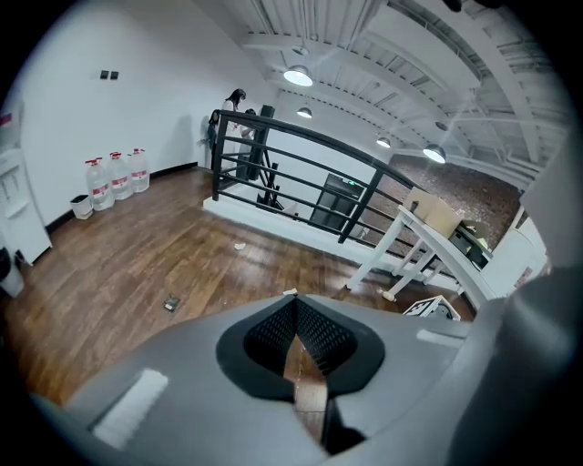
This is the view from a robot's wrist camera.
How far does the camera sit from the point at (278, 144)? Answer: It's about 440.1 cm away.
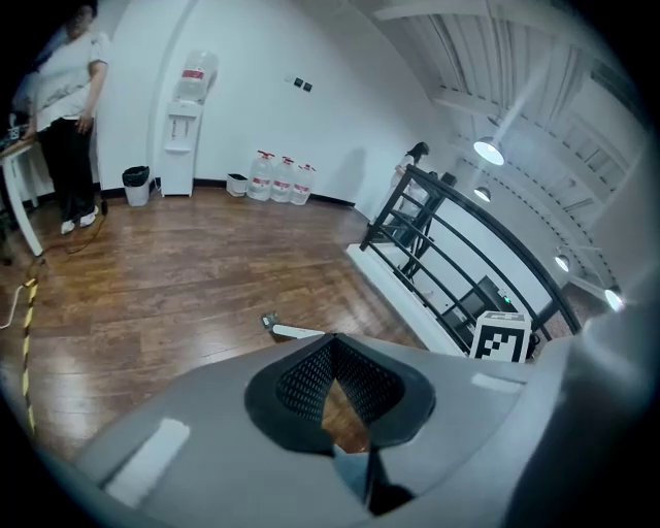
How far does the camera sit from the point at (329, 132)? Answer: It's about 174.3 cm away.
